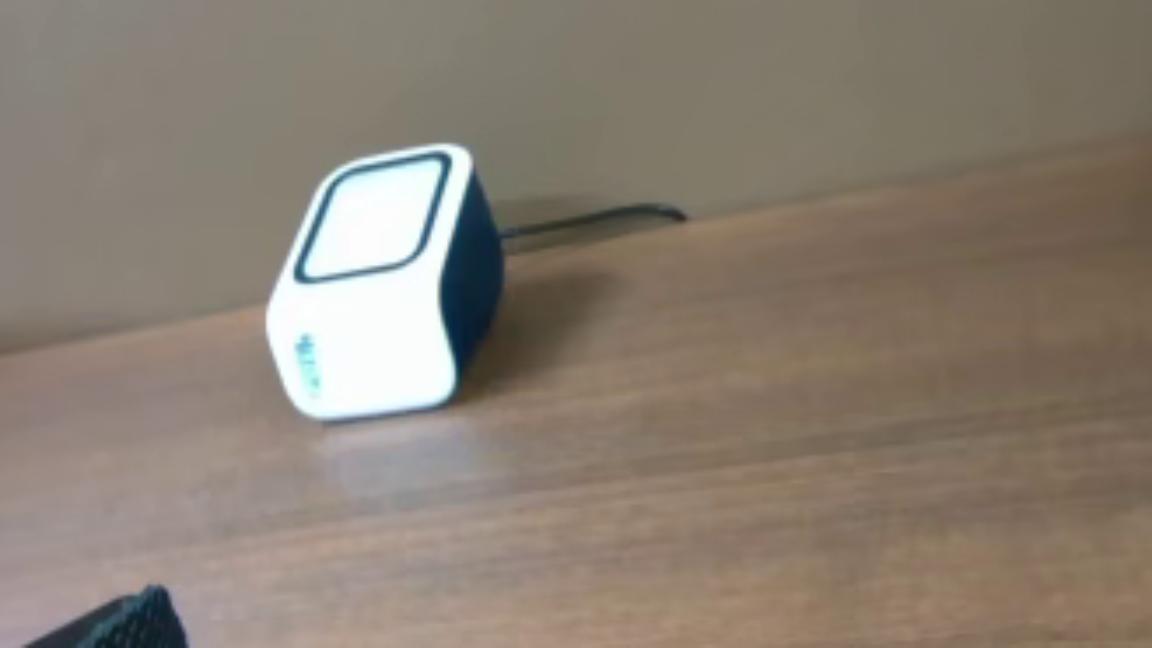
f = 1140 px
Q1. Edge to edge, how wide is the white barcode scanner @ (386, 288)?
A1. 4.3 inches

Q2. Tell me the distance from the viewpoint to the white barcode scanner @ (386, 288).
A2. 20.1 inches

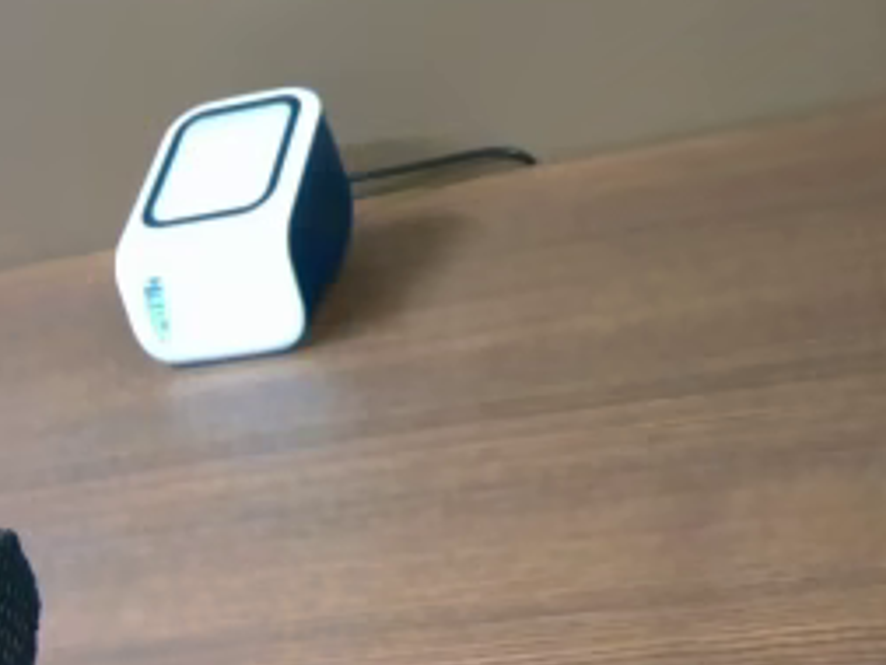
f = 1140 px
Q3. Tell me the distance from the viewpoint to the white barcode scanner @ (236, 232).
A3. 20.1 inches

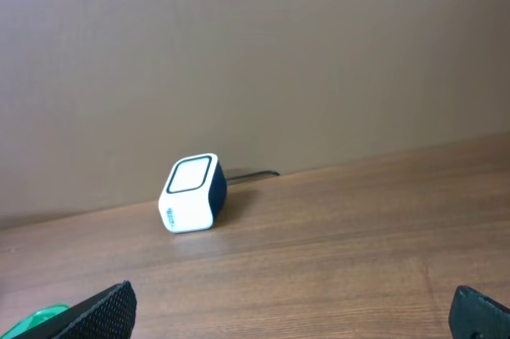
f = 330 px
Q4. Tell me the distance from the viewpoint to the white barcode scanner @ (193, 195).
A4. 20.1 inches

